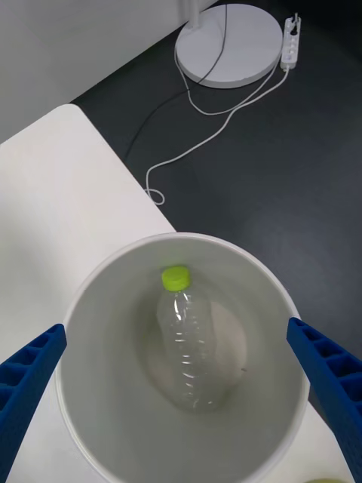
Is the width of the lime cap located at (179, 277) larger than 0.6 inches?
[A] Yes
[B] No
A
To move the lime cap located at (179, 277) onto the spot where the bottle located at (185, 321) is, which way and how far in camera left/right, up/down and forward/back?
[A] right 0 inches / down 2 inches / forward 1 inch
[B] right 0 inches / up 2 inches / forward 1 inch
A
